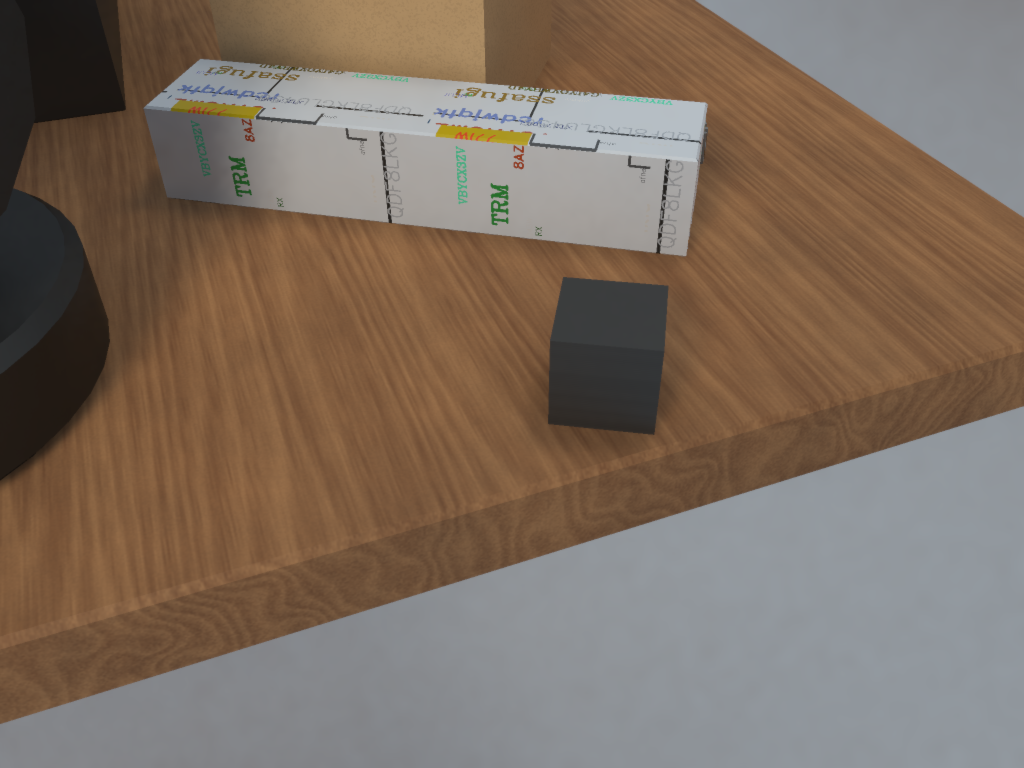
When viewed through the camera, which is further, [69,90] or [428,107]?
[69,90]

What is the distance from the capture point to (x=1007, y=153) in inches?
92.79

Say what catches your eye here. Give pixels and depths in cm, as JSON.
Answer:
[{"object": "box", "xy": [433, 153], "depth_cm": 32.9}]

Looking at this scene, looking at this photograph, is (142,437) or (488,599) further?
(488,599)

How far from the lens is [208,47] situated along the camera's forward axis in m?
0.477

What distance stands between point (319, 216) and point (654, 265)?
0.123 meters

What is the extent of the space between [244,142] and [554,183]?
11.0 centimetres

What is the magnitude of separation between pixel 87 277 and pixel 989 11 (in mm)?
3419

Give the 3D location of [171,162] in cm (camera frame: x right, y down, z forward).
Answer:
(-12.3, -8.0, 35.5)

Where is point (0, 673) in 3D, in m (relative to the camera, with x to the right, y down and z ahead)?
(-0.117, 0.066, 0.224)

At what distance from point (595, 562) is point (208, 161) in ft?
3.750

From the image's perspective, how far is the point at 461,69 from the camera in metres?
0.359

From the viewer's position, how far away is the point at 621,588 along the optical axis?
1.383m

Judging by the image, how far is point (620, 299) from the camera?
0.266m

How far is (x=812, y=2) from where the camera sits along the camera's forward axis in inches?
123.64

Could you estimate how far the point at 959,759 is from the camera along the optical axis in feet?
3.889

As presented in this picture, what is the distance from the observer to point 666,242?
1.087 feet

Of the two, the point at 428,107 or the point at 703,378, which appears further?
the point at 428,107
